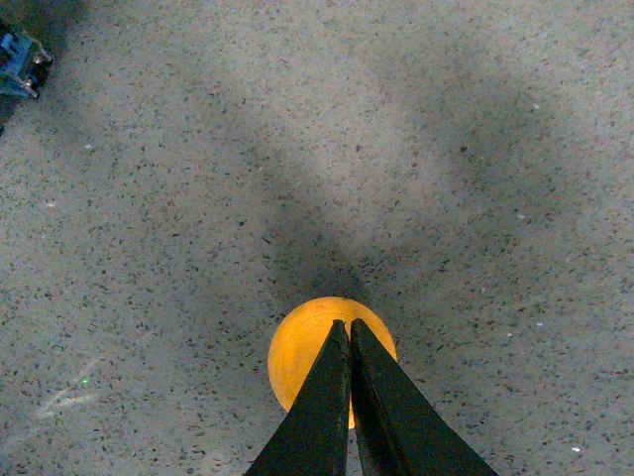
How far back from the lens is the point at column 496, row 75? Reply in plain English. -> The point at column 496, row 75 lies at roughly 8 inches from the camera.
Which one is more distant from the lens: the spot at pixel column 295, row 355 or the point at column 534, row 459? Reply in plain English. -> Of the spot at pixel column 295, row 355 and the point at column 534, row 459, the more remote from the camera is the point at column 534, row 459.
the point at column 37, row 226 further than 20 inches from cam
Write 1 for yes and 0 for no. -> 0
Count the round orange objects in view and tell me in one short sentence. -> There is one round orange object in view.
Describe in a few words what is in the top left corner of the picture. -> Part of a blue and black object
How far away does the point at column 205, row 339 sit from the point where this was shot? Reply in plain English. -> The point at column 205, row 339 sits 7 inches from the camera.
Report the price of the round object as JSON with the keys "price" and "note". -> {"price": null, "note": "The price can't be told from the photo."}
